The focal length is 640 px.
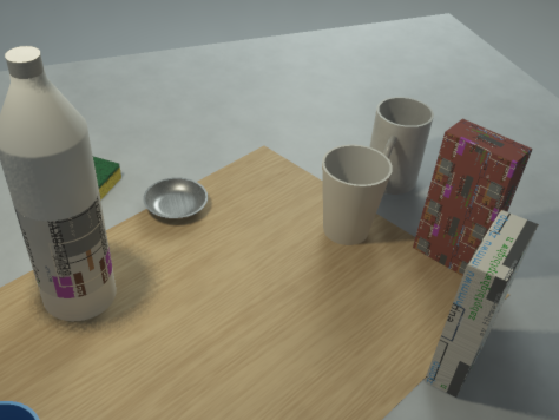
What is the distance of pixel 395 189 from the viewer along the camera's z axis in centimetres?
94.1

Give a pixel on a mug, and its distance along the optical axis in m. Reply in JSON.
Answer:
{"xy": [402, 139], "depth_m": 0.887}

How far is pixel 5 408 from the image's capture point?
52.2 cm

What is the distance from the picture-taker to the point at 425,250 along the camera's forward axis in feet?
2.778

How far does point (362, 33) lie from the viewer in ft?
4.432

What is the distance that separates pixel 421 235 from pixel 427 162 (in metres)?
0.210

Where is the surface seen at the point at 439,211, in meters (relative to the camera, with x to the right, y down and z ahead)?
(0.197, 0.003, 0.801)

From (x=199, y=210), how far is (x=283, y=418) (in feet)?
1.077

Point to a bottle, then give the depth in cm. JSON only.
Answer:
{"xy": [54, 191], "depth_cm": 61.0}

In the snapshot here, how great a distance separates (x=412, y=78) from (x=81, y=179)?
0.766 metres

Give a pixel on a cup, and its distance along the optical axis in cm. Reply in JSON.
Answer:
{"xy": [348, 199], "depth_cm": 79.6}

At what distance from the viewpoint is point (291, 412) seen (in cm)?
65.5

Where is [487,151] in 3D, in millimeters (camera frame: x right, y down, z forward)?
(227, -63, 718)

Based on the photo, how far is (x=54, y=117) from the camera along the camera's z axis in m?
0.584

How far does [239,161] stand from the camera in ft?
3.247

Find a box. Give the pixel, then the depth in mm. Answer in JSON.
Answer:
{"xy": [468, 192], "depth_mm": 759}

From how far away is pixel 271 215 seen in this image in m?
0.896
